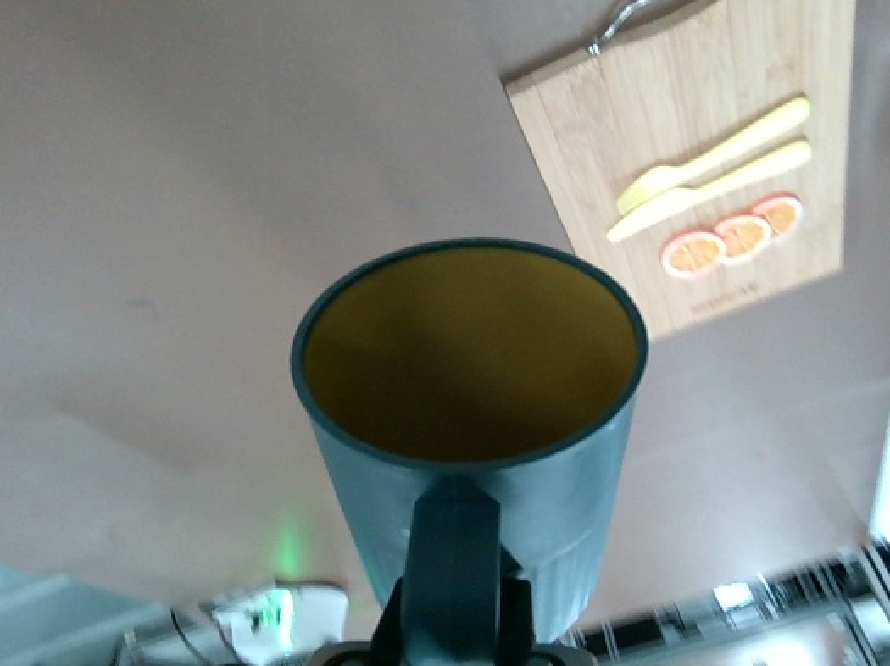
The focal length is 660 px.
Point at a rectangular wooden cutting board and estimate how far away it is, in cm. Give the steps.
Location: (684, 80)
Endpoints: (562, 219), (847, 97)
Size in the image = √((847 − 562)² + (219 − 97)²) = 310 px
Physical size ≈ 23.5 cm
Depth = focal length × physical size / size in the image = 660 × 23.5 / 310 = 50.0 cm
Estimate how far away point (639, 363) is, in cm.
14.4
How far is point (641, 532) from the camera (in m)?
1.180
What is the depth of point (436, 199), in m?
0.532
